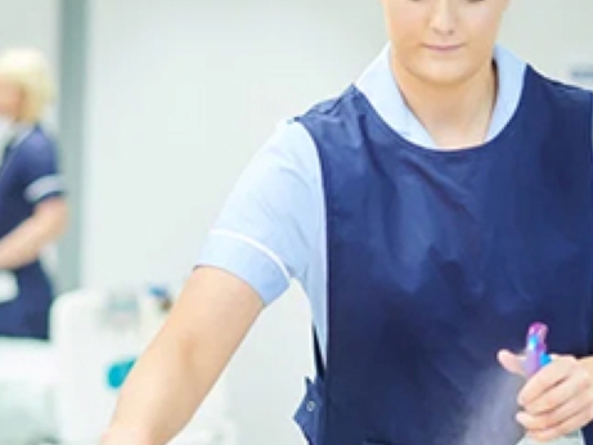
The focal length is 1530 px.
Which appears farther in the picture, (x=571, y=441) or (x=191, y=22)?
(x=191, y=22)

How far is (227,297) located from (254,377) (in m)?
3.85

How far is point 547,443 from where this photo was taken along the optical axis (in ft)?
4.49

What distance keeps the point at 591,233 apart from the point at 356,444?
0.30 m

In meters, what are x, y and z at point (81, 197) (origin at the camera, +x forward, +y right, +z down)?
(5.46, -0.76, -0.09)

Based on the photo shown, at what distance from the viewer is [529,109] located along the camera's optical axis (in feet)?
4.88

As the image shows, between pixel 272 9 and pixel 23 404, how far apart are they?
5.37 ft

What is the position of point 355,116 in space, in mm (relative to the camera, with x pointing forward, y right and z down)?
(1473, 57, -102)

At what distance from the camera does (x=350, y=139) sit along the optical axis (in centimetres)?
146

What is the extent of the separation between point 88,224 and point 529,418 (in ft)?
14.2

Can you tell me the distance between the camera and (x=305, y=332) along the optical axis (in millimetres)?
5066

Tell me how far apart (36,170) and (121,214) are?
3.15 feet

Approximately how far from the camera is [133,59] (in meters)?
5.36

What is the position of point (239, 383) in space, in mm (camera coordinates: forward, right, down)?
(5226, -191, 546)

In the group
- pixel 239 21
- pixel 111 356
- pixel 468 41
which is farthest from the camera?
pixel 239 21

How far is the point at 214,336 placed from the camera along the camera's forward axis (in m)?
1.36

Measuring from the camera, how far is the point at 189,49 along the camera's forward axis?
5.29m

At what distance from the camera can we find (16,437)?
4.34 m

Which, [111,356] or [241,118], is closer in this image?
[111,356]

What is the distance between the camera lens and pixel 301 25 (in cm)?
511

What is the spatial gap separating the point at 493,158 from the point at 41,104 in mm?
3339

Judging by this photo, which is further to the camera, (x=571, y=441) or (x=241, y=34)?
(x=241, y=34)

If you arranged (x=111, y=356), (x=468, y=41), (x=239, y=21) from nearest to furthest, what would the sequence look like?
(x=468, y=41) < (x=111, y=356) < (x=239, y=21)
